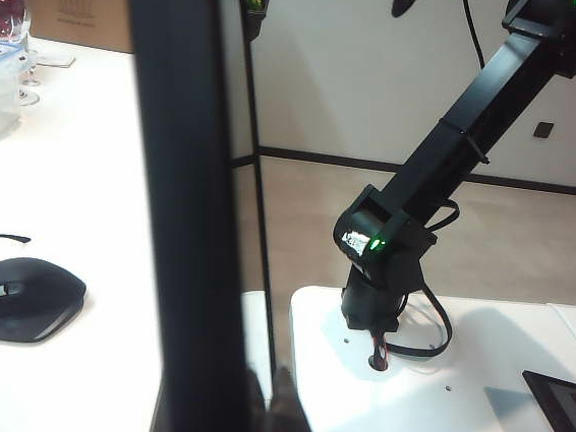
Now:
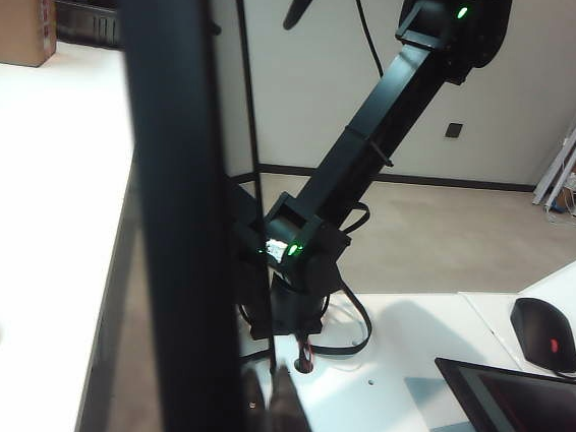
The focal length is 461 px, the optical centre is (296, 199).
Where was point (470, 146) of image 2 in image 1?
[561, 148]
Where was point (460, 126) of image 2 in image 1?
[551, 126]
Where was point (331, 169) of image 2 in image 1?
[421, 163]
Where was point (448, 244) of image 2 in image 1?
[528, 252]
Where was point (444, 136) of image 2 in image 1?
[532, 136]
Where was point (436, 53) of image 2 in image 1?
[547, 42]
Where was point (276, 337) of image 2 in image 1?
[350, 331]
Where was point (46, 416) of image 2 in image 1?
[133, 382]
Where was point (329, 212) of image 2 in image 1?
[415, 208]
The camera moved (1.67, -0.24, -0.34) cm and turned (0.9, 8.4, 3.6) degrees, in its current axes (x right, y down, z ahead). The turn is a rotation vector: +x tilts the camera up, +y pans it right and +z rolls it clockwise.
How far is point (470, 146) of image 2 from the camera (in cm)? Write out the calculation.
In image 1: (561, 148)
Lens distortion: small
With the camera's turn undone = (561, 148) rotated by (-0.9, -8.4, -3.6) degrees = (474, 145)
Disparity in x = 474 - 470 = 4 px, too small to triangulate
Depth ≈ 261.7 cm
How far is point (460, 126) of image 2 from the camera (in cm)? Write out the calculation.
In image 1: (551, 126)
Lens distortion: small
With the camera's turn undone = (551, 126) rotated by (-0.9, -8.4, -3.6) degrees = (464, 125)
Disparity in x = 464 - 460 = 4 px, too small to triangulate
Depth ≈ 254.0 cm
